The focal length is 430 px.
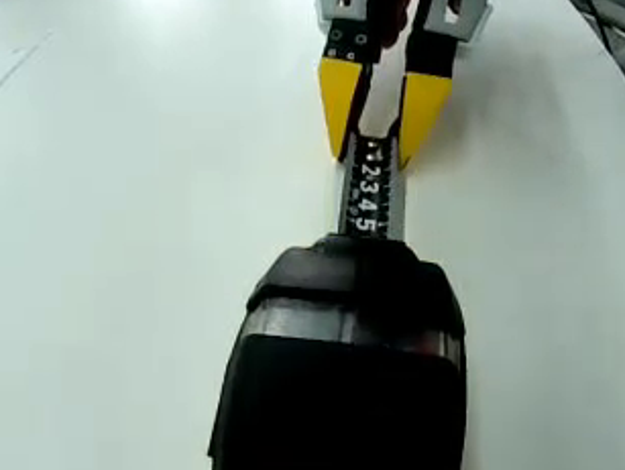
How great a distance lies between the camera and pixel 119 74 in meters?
0.30

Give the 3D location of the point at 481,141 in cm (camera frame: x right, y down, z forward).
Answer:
(9.2, -5.5, 22.4)

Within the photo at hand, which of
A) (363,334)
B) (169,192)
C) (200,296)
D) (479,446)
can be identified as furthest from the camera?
(169,192)

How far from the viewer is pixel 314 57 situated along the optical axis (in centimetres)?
28.5

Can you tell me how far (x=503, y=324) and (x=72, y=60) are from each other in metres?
0.41

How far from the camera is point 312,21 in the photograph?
32.4 centimetres

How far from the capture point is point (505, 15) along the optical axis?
0.34 metres

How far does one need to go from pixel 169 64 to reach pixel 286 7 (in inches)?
4.70

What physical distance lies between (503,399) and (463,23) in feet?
0.56

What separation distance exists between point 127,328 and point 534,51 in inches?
13.42

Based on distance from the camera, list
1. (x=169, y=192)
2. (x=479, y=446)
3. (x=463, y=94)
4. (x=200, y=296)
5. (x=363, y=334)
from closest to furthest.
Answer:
(x=363, y=334), (x=479, y=446), (x=200, y=296), (x=169, y=192), (x=463, y=94)

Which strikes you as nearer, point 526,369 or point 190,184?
point 526,369

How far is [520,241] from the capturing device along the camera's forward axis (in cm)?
18.3

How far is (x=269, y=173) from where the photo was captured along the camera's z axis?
0.707 feet

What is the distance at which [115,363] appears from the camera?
0.16 meters

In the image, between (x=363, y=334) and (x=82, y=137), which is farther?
(x=82, y=137)

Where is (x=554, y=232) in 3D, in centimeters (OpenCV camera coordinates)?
(11.6, -0.5, 18.5)

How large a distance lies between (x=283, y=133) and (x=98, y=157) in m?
0.12

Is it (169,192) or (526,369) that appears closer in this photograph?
(526,369)

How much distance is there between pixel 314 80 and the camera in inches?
10.46

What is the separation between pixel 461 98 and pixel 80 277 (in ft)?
0.77

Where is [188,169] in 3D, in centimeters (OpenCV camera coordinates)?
(-6.6, -3.6, 22.3)

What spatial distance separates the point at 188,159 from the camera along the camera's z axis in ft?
0.75
